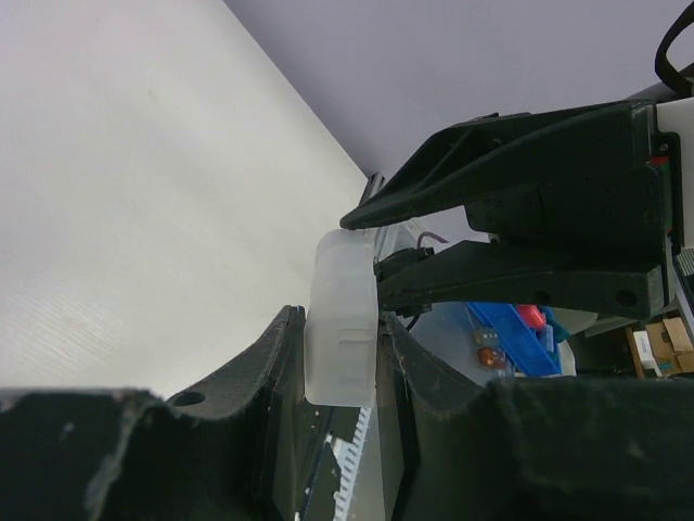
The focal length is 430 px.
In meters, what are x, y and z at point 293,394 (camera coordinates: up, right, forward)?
(-0.032, -0.013, 0.103)

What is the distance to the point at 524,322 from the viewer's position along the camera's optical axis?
941 mm

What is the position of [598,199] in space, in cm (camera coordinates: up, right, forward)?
(2.6, 10.2, 17.2)

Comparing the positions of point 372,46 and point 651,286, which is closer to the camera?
point 651,286

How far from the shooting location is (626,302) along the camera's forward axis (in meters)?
0.17

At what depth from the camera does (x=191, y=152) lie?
0.51m

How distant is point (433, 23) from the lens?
64.2 cm

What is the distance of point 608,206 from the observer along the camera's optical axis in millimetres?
170

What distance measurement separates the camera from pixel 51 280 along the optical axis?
351mm

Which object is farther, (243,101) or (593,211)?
(243,101)

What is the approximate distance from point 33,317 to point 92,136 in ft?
0.62

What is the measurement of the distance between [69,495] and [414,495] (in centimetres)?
5.6

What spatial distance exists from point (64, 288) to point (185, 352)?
122mm

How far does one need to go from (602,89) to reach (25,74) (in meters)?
0.75

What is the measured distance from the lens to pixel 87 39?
1.480 ft

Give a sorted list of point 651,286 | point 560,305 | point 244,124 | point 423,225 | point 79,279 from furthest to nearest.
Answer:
point 423,225 > point 244,124 > point 79,279 > point 560,305 > point 651,286

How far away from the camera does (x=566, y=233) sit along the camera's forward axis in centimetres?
19.0

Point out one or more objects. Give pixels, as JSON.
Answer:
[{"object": "clear pill box", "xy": [342, 326]}]
